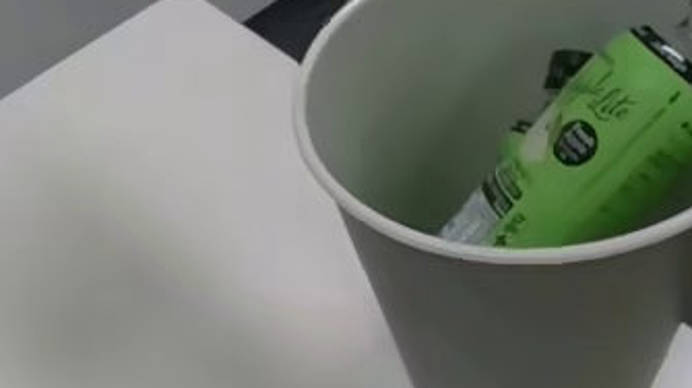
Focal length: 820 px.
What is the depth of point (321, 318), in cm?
57.4
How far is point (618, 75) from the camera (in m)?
0.333
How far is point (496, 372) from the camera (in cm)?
38.7
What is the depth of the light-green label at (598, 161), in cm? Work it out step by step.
Real span ≈ 6.4 cm
Opposite edges: (546, 109), (650, 213)
Apparent span = √((650 - 546)² + (213 - 109)²) = 147 px
Distance from the camera = focal length × real span / apparent span = 820 × 6.4 / 147 = 35.7 cm
